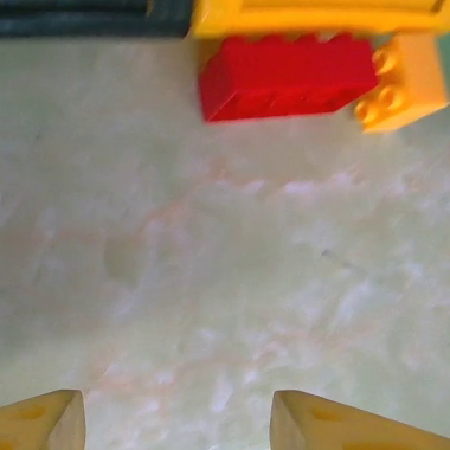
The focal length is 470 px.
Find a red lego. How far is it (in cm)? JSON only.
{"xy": [272, 76], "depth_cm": 16.9}
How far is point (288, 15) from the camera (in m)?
0.169
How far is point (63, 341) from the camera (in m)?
0.169
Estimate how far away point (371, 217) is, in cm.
21.0
